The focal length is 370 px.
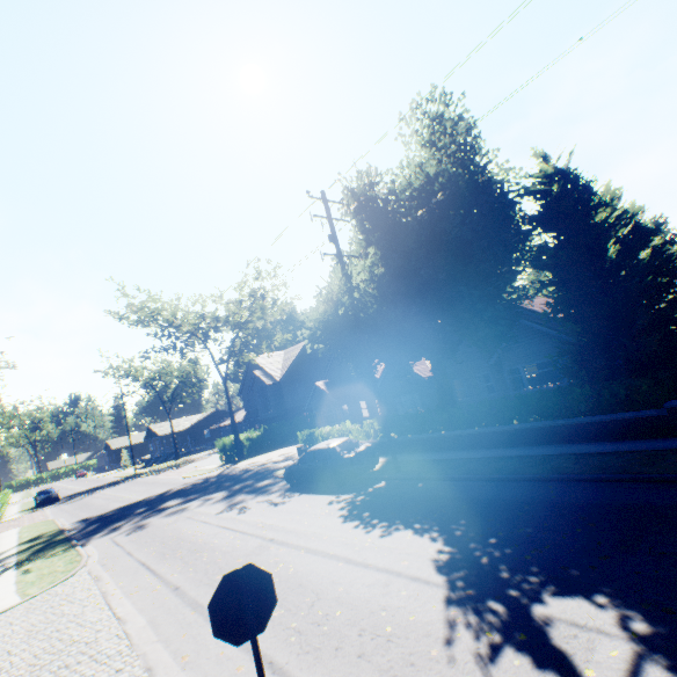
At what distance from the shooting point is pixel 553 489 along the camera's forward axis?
363 inches

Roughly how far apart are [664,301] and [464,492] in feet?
43.1

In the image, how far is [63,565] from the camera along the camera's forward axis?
1310cm

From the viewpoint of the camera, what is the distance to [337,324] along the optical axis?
18.6 metres

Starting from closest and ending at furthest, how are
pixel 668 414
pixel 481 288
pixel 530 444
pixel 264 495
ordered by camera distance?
pixel 668 414 < pixel 530 444 < pixel 481 288 < pixel 264 495

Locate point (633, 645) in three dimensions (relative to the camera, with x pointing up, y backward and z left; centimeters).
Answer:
(-347, -423, -333)

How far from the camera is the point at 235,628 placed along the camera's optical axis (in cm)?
277

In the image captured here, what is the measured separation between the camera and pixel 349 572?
296 inches

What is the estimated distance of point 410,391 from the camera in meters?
28.3

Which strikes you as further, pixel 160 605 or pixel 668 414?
pixel 668 414

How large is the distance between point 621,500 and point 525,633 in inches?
182

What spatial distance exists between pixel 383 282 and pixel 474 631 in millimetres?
10931

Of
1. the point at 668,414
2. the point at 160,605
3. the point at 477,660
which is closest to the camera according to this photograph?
the point at 477,660

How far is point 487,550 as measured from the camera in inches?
279

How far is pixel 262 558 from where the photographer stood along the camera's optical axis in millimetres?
9394

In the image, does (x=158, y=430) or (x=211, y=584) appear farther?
(x=158, y=430)

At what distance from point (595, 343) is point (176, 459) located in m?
58.5

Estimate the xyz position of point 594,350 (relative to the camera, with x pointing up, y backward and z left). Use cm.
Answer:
(-46, -1412, -955)

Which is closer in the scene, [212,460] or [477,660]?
[477,660]

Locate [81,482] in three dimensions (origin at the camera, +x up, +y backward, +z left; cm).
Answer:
(-2454, -6175, 4373)

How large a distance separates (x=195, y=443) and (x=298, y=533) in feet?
203

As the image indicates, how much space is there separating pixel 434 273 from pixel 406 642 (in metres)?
11.9

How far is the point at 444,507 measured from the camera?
983 centimetres
